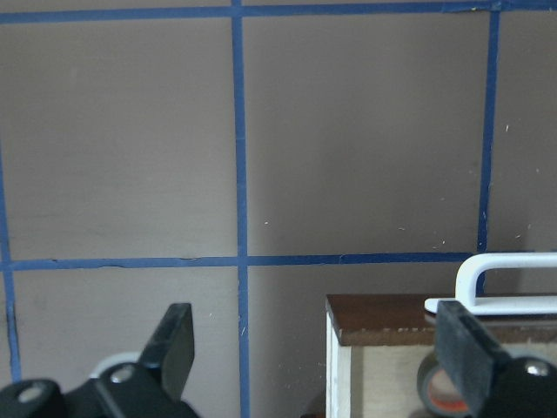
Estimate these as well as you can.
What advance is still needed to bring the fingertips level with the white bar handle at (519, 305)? 12.2 cm.
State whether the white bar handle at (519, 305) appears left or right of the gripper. Right.
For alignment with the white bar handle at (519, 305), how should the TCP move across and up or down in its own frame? 15.1 cm to the right / 5.6 cm down.
